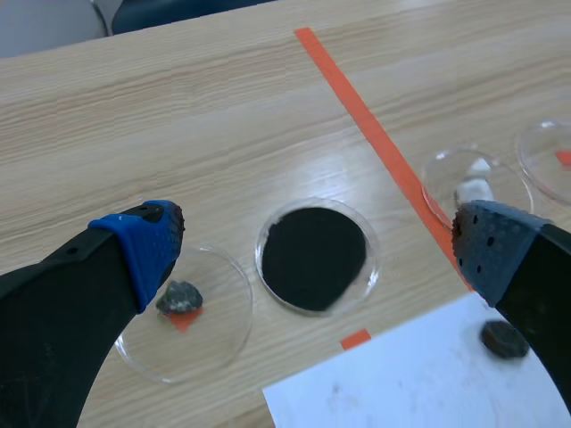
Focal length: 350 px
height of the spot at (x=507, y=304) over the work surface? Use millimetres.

It's 155 mm up.

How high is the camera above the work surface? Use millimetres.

The camera is at 242 mm.

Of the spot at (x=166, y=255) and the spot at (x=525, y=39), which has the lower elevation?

The spot at (x=525, y=39) is lower.

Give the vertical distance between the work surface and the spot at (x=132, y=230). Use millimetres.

Its height is 166 mm.

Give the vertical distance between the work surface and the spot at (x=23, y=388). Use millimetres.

Its height is 176 mm.

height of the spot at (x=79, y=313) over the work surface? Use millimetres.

Its height is 170 mm.

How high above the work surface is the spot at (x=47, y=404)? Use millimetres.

It's 169 mm up.

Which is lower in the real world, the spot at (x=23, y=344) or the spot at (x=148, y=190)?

The spot at (x=148, y=190) is lower.

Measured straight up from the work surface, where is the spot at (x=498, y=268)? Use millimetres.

It's 159 mm up.

